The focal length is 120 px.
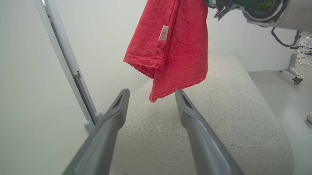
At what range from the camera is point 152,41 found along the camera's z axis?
0.774 feet

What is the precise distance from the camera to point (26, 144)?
0.41 m

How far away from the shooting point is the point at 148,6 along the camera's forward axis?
22.9cm

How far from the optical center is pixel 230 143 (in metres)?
0.27

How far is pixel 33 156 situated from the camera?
427 millimetres

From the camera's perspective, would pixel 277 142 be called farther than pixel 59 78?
No

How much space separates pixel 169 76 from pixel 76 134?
61.1 cm

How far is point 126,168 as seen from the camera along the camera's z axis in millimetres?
450

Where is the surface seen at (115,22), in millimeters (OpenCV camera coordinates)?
(-276, -424, 818)

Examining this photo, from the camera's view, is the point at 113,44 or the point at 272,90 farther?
the point at 272,90

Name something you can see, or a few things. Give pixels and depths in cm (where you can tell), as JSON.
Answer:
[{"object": "white partition post", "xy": [70, 67], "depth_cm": 57.7}, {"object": "wheeled stand leg", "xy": [295, 72]}, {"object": "seat", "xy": [231, 109], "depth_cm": 33.6}]

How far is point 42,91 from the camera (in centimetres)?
46.5

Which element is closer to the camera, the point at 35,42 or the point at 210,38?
the point at 35,42

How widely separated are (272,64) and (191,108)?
1544 millimetres

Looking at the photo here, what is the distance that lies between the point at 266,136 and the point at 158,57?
303 mm

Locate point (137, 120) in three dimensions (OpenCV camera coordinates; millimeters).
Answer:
(-61, 124, 402)

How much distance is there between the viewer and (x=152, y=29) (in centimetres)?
23.4

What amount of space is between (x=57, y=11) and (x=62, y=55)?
0.19 meters
